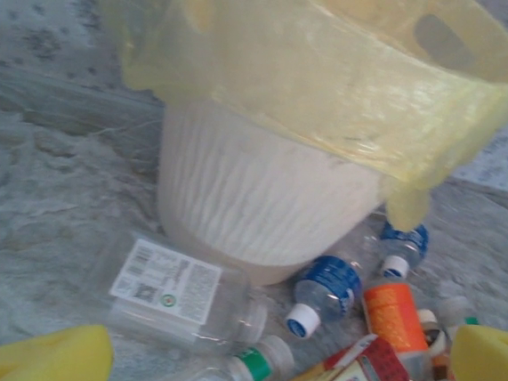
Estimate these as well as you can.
> Suppose a robot labels objects in order along a horizontal pass, and the white-labelled bottle at (197,304) gets an earlier label than the white-capped bottle at (329,285). Did it start at the left or right?
a: left
b: right
a
> If a flashlight at the white-capped bottle at (329,285) were aimed straight at the white-labelled bottle at (197,304), which way across the photo would its beam point, right or left?
a: right
b: left
b
